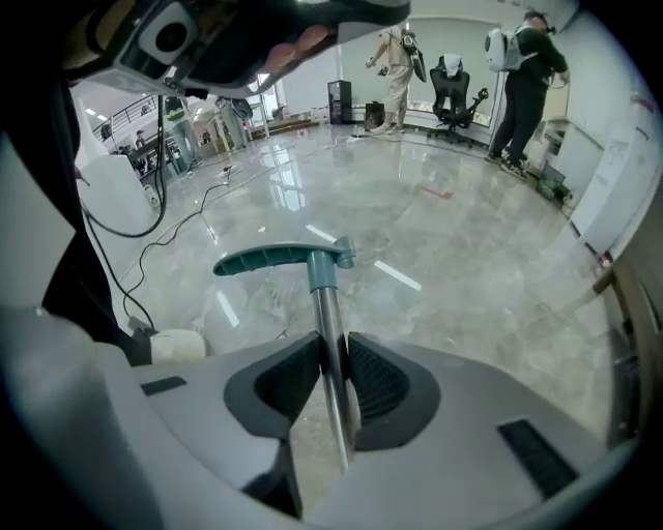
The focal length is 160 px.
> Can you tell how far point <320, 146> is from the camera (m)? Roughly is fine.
1.22 m
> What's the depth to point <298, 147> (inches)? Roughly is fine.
51 in
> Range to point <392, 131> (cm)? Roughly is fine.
191 cm
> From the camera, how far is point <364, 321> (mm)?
258 mm
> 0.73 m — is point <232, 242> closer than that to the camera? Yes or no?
yes
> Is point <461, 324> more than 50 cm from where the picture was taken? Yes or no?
no
